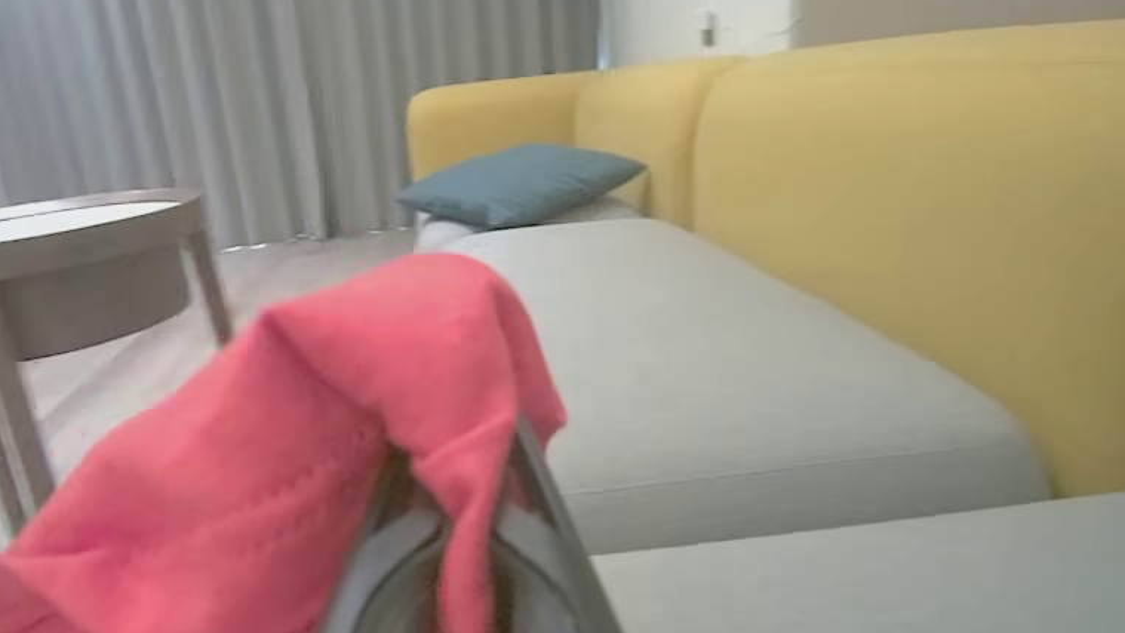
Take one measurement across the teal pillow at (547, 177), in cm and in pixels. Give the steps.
Real size ≈ 51.4 cm
Endpoints: (428, 214), (618, 156)
Size in the image = √((618 - 428)² + (214 - 156)²) = 199 px
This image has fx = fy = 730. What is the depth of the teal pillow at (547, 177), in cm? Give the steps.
Depth = focal length · real size / size in the image = 730 · 51.4 / 199 = 188.6 cm
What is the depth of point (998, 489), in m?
0.643
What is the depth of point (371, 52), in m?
3.594
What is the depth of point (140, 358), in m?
2.209
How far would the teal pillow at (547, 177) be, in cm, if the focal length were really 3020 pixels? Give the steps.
Depth = focal length · real size / size in the image = 3020 · 51.4 / 199 = 780.0 cm
